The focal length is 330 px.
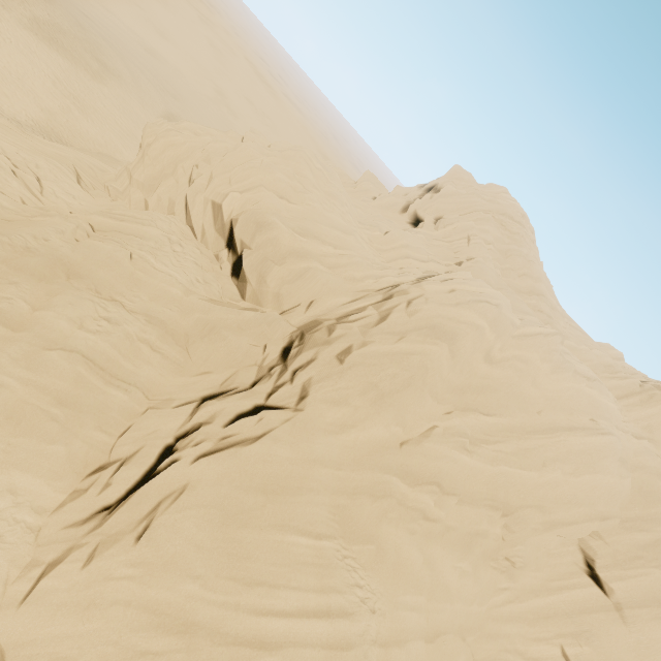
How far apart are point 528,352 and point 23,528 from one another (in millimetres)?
17067

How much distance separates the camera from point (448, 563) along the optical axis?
10.8m

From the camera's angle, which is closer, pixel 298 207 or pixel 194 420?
pixel 194 420

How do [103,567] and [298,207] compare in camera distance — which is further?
[298,207]

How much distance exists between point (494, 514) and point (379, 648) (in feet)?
19.6

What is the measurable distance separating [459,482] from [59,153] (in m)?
27.0

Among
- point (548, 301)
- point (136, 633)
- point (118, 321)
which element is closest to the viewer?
point (136, 633)

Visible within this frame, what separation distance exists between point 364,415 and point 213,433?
473cm

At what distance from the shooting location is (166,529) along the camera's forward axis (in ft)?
26.3

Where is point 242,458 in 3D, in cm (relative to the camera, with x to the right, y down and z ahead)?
(-244, 353, 915)

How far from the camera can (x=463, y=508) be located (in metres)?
11.5

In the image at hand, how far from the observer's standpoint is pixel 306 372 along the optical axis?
35.9ft

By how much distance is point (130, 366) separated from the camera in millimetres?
12031

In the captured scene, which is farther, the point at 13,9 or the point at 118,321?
the point at 13,9

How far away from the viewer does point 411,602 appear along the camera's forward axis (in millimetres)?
9688

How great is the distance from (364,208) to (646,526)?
22005 mm

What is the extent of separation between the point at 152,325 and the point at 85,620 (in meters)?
8.78

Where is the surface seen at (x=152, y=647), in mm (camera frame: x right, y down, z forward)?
(-3872, 6881, 7184)

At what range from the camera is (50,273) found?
11273mm

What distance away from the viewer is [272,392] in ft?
38.2

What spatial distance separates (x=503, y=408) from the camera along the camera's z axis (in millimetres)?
12992

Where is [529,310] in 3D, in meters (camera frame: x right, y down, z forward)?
(10.09, -1.02, 16.77)

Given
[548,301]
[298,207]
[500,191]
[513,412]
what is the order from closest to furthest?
[513,412]
[298,207]
[548,301]
[500,191]
